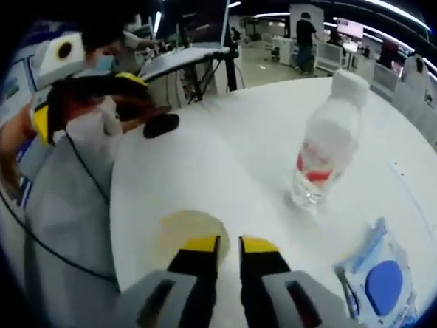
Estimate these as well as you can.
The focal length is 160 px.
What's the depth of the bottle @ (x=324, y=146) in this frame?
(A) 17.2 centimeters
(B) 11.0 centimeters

(B) 11.0 centimeters

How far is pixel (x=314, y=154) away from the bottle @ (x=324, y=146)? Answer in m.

0.016 meters

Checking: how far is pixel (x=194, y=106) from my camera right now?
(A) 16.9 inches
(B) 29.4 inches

(A) 16.9 inches

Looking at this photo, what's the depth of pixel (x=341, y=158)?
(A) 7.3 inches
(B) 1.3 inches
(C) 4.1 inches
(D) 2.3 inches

(C) 4.1 inches

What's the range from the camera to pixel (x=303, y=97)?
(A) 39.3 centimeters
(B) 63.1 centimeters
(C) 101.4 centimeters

(A) 39.3 centimeters

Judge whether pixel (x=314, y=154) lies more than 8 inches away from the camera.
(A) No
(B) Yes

(A) No

